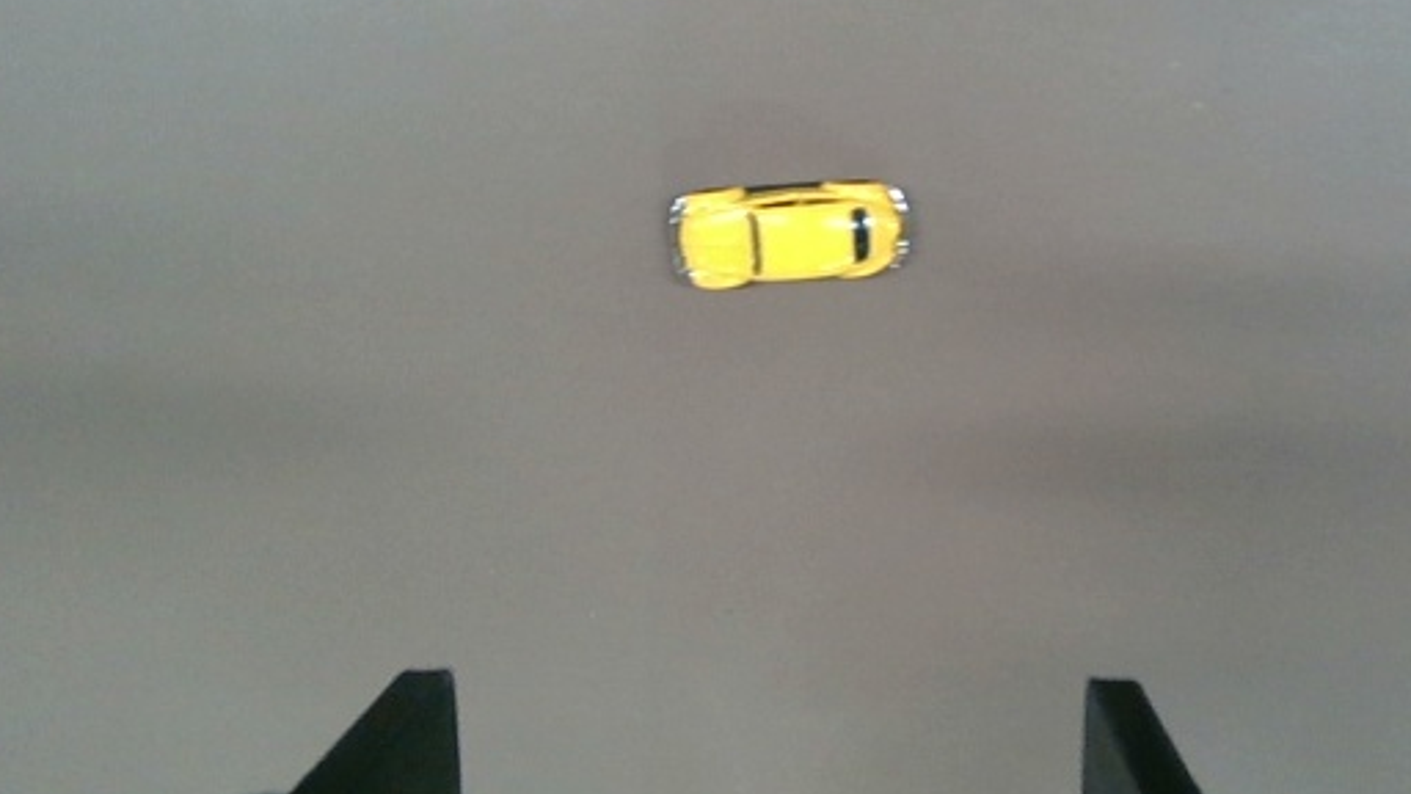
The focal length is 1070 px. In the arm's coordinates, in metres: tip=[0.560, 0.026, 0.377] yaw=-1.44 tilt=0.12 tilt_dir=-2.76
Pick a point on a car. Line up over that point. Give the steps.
Car: pixel (789, 238)
Going straight down, the gripper lands at: (796, 270)
Gap right in the picture ≈ -0.003 m
Gap up in the picture ≈ 0.016 m
Picture right, in the arm's axes = (cos(yaw), sin(yaw)) = (cos(-1.44), sin(-1.44)) = (0.130, -0.991)
Picture up, in the arm's axes = (-sin(yaw), cos(yaw)) = (0.991, 0.130)
Move = gap right × picture right + gap up × picture up = -0.003 × (0.130, -0.991) + 0.016 × (0.991, 0.130) = (0.015, 0.005) m
New position = tip + move = (0.560, 0.026) + (0.015, 0.005) = (0.575, 0.031) m
Distance to move = √(0.015² + 0.005²) = 0.016 m
Already lined up (within 0.02 m)? 0.016 < 0.02, so yes
